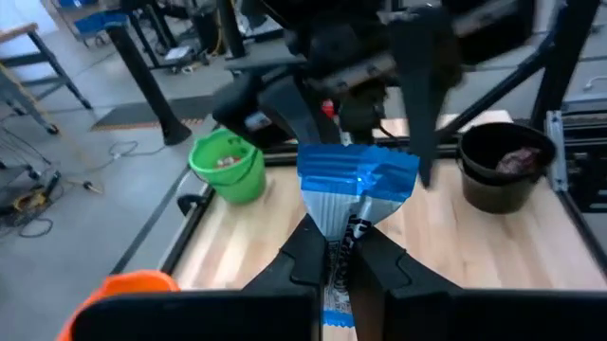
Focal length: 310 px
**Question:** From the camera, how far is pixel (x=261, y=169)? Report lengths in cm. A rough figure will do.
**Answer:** 69cm

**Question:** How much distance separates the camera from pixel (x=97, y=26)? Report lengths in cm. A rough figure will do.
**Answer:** 438cm

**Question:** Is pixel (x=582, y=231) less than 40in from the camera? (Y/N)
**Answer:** Y

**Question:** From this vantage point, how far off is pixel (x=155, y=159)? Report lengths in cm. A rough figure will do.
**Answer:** 258cm

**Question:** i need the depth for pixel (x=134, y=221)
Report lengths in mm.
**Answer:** 2059mm

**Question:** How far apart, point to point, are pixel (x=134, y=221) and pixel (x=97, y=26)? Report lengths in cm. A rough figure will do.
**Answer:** 385cm

